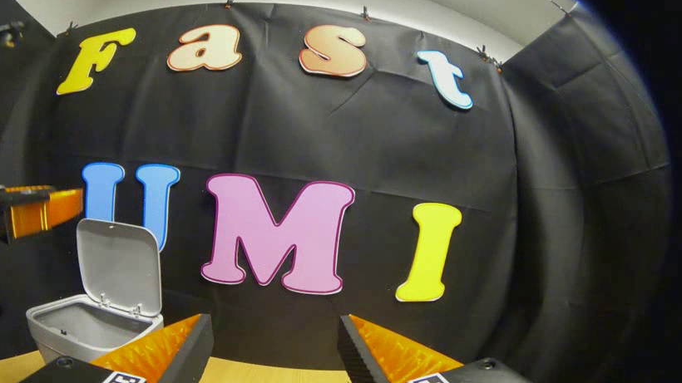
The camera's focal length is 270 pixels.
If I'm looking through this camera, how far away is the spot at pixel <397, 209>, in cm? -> 61.5cm.
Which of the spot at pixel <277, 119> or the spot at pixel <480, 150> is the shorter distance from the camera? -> the spot at pixel <277, 119>
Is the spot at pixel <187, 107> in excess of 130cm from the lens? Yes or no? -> no
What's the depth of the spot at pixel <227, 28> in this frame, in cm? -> About 64.8cm.
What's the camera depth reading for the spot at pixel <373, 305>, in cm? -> Its depth is about 58.6cm.
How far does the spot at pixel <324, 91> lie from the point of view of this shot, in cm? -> Depth: 65.1cm.
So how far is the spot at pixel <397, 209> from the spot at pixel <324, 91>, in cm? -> Around 37.8cm.
